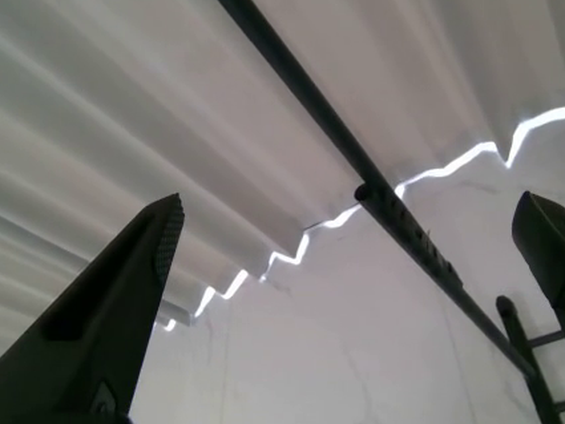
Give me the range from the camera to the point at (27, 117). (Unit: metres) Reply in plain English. The depth of the point at (27, 117) is 1.080 metres.
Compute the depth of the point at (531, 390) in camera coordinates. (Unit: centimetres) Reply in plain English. In this image, the depth of the point at (531, 390) is roughly 81.7 centimetres.
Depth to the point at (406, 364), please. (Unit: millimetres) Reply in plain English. Along the camera's viewing axis, the point at (406, 364) is 1046 millimetres out.
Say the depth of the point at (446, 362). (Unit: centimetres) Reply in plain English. The depth of the point at (446, 362) is 98.8 centimetres.
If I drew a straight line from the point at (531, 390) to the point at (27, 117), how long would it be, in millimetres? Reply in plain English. The vector from the point at (531, 390) to the point at (27, 117) has a length of 1288 millimetres.
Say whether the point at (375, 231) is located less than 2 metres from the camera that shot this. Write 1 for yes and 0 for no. 1
